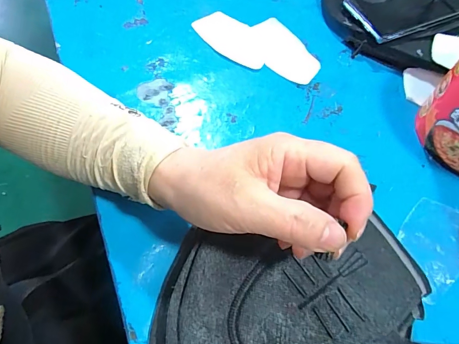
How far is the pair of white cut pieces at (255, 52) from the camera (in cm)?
39.2
